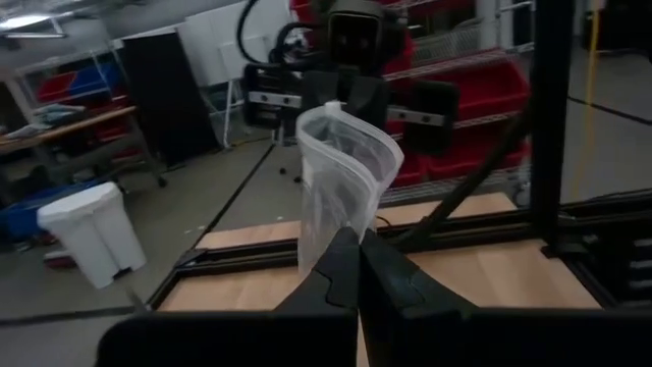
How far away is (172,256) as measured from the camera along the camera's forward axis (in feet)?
7.733

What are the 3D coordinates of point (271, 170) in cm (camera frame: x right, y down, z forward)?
(-61.3, -16.8, 357.0)

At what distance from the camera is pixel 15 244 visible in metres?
2.947

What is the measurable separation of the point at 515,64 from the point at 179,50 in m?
3.943

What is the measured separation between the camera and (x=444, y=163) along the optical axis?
1934 millimetres

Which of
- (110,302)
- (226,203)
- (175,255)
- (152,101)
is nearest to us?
(110,302)

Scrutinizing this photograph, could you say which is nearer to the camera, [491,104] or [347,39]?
[347,39]

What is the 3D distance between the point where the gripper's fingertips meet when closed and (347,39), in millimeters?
233

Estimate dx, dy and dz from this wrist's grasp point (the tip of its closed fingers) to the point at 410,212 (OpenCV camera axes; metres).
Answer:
(0.171, 0.039, 0.620)

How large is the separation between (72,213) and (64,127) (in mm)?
1280

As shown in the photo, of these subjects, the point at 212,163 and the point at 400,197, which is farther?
the point at 212,163

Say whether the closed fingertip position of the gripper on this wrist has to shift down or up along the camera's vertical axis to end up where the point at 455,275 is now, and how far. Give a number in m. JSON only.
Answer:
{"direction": "down", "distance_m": 0.127}

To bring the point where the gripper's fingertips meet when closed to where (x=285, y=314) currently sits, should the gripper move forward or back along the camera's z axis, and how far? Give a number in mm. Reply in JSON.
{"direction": "back", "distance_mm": 74}

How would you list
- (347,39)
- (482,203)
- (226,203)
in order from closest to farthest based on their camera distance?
(347,39)
(482,203)
(226,203)

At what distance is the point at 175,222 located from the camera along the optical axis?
2.876 meters

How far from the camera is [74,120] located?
9.946 ft

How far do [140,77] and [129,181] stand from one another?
4.193 ft

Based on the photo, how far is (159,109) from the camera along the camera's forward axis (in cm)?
412.6

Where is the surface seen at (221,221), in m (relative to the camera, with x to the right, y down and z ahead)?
(-0.876, 0.291, 2.706)

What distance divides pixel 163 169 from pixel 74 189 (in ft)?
6.134

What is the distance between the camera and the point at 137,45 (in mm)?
3926

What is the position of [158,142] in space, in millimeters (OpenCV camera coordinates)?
(-2159, -560, 4172)

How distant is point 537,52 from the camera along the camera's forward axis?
457 millimetres

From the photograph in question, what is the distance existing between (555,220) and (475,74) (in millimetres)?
1519

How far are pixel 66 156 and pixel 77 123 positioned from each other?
380 millimetres

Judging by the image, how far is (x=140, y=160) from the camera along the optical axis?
3807 millimetres

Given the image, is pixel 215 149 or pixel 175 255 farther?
pixel 215 149
